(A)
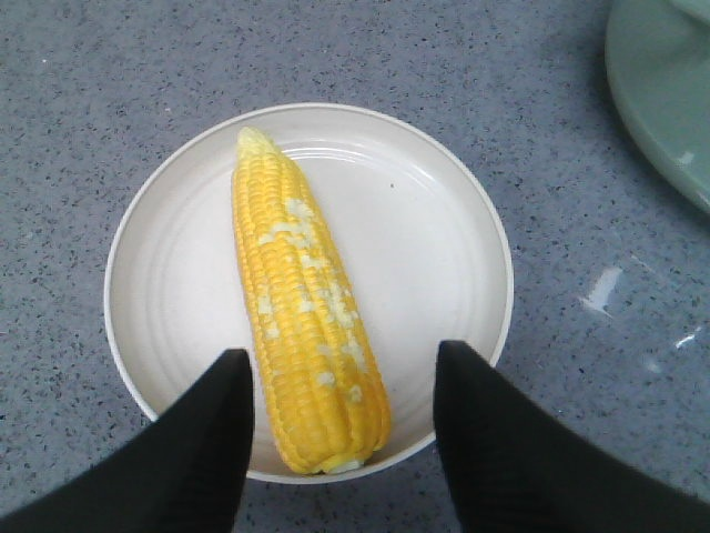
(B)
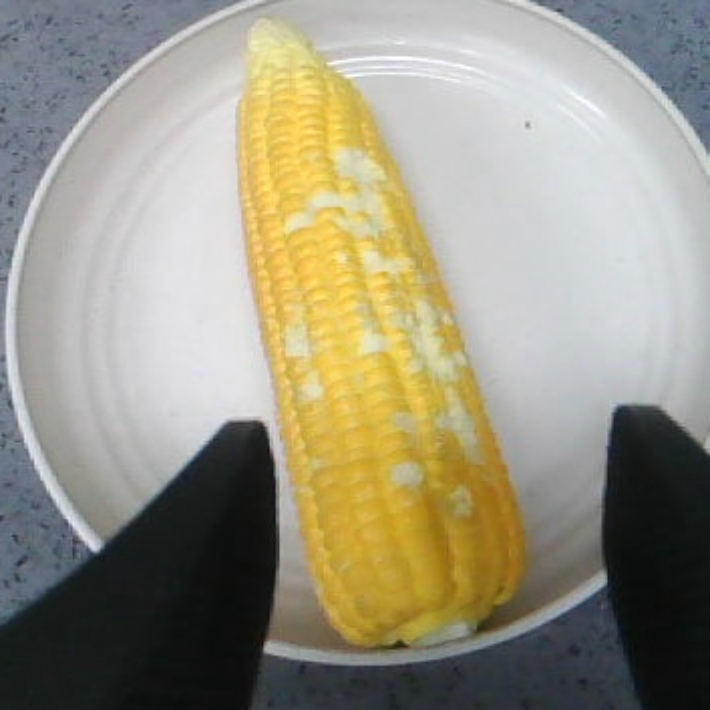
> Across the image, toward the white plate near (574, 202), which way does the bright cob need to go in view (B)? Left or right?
Right.
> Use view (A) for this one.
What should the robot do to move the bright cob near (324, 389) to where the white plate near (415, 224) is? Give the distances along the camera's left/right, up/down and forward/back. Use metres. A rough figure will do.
0.05 metres to the right / 0.06 metres up / 0.08 metres forward.
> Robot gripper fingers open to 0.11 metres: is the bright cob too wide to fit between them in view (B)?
No.
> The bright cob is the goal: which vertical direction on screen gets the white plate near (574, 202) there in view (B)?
Down.
